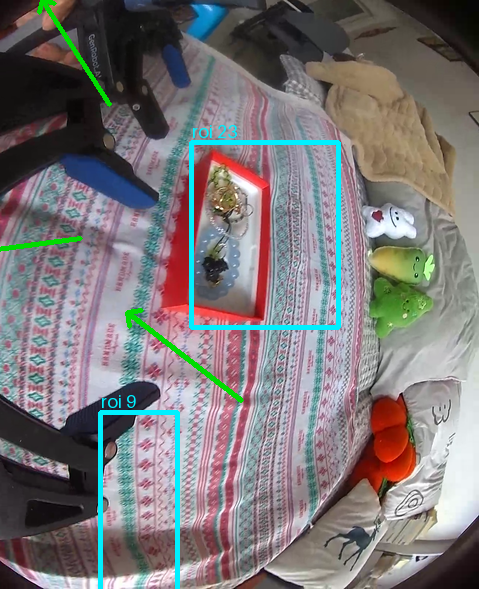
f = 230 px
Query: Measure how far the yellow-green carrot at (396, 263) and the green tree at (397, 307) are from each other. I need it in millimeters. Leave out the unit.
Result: 126
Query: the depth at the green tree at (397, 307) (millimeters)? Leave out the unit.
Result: 463
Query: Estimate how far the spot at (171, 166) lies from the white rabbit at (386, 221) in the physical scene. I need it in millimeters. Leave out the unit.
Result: 613
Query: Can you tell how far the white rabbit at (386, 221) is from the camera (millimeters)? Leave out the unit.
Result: 510
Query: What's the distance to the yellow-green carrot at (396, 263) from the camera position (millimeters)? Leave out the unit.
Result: 484
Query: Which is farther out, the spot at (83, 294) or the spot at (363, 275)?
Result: spot at (363, 275)
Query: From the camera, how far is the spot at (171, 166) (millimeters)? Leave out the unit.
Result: 242
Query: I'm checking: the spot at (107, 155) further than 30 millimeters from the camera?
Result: yes
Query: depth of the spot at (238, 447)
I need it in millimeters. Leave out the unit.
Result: 253
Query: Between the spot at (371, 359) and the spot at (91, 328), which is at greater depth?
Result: spot at (371, 359)
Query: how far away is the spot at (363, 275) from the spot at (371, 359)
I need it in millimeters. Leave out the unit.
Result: 276
